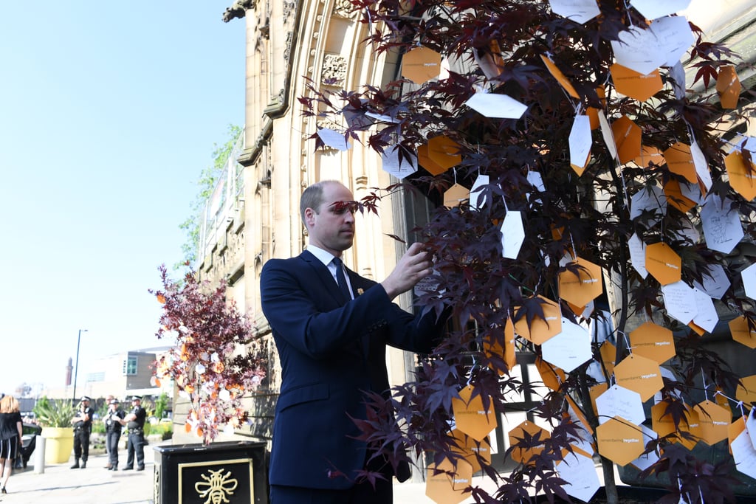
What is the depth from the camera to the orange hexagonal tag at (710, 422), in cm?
181.0
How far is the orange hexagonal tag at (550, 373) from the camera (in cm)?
169.8
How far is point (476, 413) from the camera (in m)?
1.45
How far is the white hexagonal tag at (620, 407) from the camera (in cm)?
155.5
